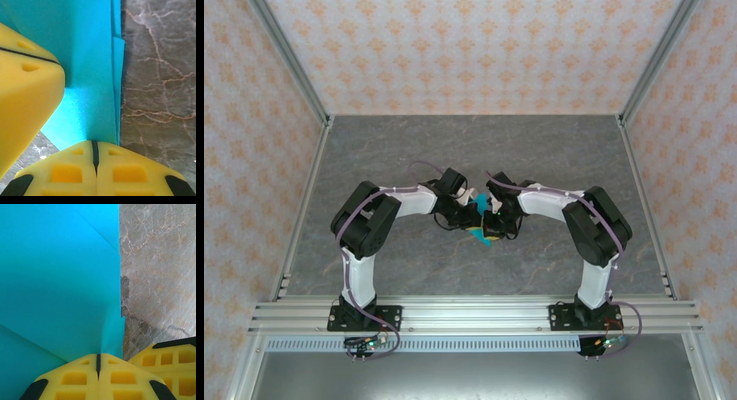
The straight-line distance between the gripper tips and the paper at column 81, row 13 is 2.4 inches.
